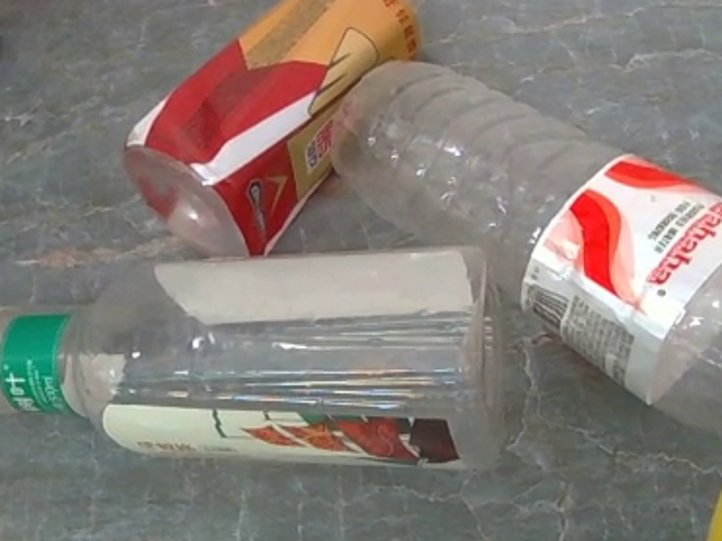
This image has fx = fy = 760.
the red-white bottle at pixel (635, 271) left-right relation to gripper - right
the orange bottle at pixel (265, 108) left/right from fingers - 1.0 inches to the left
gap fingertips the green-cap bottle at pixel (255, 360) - 5.4 inches
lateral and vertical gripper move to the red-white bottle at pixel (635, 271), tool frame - 3.5 inches to the right; 1.5 inches down
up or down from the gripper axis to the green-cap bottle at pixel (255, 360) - down
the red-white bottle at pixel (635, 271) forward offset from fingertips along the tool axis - 5.0 inches
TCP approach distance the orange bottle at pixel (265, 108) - 8.9 inches
